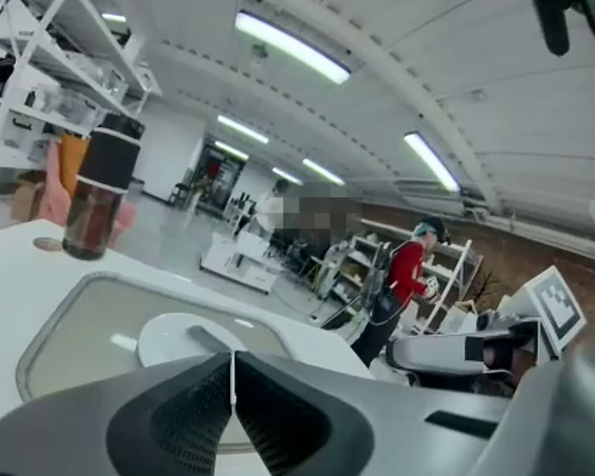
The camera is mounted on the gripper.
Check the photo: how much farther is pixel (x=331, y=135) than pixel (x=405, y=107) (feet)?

4.8 ft

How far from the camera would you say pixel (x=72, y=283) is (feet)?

0.6 ft

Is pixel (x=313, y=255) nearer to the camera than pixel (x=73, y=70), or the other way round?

Pixel (x=73, y=70)

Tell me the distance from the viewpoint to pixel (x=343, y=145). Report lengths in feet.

13.5 ft

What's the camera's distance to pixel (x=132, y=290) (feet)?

0.9 ft

